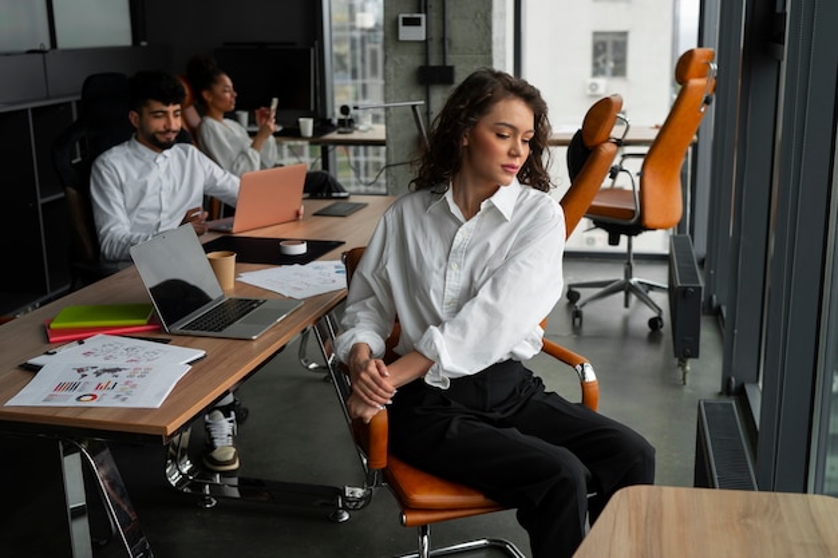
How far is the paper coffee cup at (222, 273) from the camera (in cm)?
270.7
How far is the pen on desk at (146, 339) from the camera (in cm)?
229.9
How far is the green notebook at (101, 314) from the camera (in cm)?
241.6
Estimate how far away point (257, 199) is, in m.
3.428
